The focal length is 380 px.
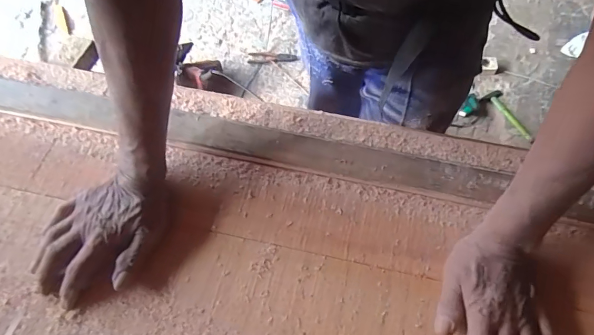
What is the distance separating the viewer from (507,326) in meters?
0.361

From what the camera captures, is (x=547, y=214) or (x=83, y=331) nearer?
(x=547, y=214)

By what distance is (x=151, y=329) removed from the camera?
1.375 ft

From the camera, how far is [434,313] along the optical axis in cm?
39.9

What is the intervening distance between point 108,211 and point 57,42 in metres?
1.614

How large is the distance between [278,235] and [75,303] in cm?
22.6

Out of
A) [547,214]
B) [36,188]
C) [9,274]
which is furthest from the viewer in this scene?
[36,188]

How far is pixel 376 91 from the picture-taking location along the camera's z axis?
629mm

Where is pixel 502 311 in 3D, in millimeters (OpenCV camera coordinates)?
(207, 144, 364)

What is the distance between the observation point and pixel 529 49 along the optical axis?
4.580 ft

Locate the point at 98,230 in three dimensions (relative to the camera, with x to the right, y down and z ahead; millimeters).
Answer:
(-212, 67, 429)

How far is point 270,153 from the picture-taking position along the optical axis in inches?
19.26

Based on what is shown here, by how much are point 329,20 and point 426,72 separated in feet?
0.550

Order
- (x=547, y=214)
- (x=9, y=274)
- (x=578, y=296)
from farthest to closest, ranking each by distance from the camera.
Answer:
(x=9, y=274), (x=578, y=296), (x=547, y=214)

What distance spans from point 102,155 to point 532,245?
1.741 ft

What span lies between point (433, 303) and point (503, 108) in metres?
1.161

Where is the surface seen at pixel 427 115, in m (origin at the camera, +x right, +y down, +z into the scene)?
(0.214, -0.085, 0.596)

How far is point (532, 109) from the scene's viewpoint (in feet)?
4.299

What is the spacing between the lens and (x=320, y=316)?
0.413 m

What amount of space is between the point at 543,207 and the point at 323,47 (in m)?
0.328

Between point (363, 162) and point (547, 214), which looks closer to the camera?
point (547, 214)

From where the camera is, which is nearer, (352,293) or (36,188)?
(352,293)

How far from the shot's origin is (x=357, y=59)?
49.2 cm
